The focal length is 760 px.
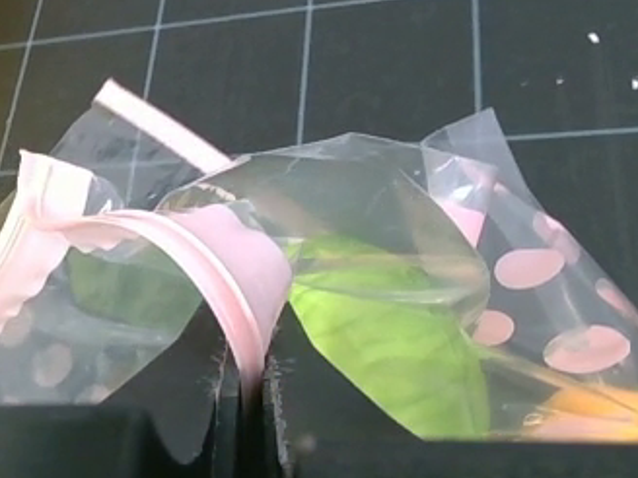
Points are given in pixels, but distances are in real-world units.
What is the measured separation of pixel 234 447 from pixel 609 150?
1.238 feet

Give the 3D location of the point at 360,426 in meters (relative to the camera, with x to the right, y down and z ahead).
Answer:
(0.004, 0.020, 0.083)

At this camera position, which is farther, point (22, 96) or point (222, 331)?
point (22, 96)

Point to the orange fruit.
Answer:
(627, 420)

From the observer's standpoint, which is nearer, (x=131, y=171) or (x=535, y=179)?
(x=535, y=179)

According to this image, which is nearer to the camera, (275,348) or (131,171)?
(275,348)

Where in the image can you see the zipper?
[220,245]

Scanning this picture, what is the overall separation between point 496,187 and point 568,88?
0.074 m

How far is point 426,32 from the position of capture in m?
0.468

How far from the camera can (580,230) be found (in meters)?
0.401

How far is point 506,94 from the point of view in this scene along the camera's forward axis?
44.0 cm

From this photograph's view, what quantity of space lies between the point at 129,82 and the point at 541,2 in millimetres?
267

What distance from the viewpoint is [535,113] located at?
0.431 meters

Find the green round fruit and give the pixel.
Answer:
(384, 354)

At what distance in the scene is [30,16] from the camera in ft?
1.818

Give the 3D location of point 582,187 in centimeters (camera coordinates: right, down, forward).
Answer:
(13.7, -2.7, 41.0)

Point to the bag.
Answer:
[510, 218]

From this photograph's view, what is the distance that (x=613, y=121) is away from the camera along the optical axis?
0.419 meters

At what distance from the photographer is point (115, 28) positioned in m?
0.528

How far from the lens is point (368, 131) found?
1.476 feet

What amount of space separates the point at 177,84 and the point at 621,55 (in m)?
0.269
